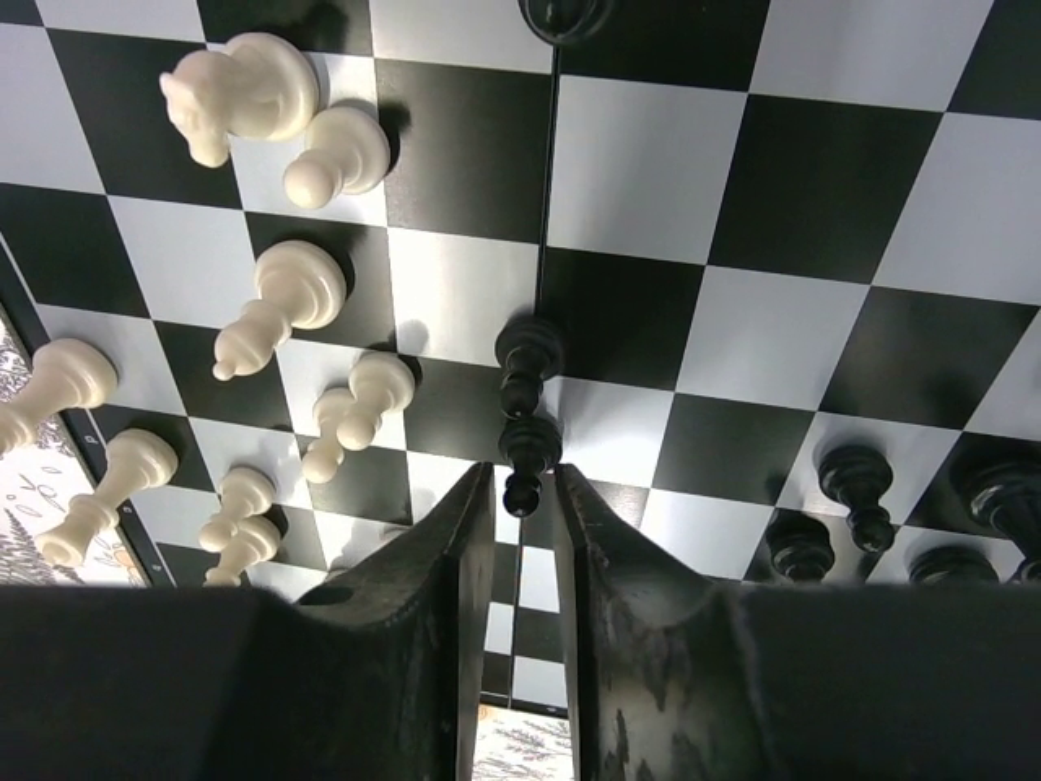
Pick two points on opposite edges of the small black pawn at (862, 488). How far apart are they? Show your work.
Physical span ≈ 2.3 cm
Opposite edges: (838, 449), (893, 539)
Span in the image = √((893 − 838)² + (539 − 449)²) = 105 px
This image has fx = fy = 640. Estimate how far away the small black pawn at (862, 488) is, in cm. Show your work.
Depth = focal length × physical span ÷ span in the image = 640 × 2.3 ÷ 105 = 14.0 cm
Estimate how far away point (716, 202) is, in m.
0.117
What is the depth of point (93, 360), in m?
0.162
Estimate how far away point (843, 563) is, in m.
0.171
